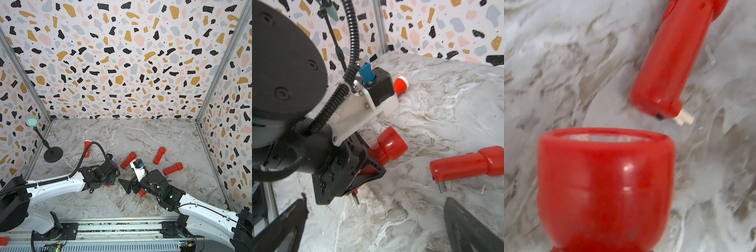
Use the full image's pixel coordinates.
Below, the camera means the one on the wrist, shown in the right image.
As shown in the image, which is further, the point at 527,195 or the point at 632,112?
the point at 632,112

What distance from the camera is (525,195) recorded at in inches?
5.74

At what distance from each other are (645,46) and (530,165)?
14.1cm

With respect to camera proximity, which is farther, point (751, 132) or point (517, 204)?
point (751, 132)

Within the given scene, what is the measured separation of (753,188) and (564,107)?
0.173 metres

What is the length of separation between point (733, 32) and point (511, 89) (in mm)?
208

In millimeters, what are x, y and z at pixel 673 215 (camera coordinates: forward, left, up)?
(167, -34, -70)

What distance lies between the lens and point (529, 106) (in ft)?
0.528

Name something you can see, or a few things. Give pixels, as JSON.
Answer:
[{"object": "red flashlight", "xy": [606, 195]}]

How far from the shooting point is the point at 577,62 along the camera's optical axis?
0.177 meters

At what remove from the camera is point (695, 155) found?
18.1 centimetres

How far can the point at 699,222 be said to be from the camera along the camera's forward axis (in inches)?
6.69

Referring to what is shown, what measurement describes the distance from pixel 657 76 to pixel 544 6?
4.86 inches

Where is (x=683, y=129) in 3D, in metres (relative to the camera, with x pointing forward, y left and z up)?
(0.184, -0.044, -0.005)

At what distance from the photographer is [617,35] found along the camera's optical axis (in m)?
0.190

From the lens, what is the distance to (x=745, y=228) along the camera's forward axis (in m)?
0.177

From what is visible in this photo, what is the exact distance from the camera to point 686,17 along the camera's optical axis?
16.2cm
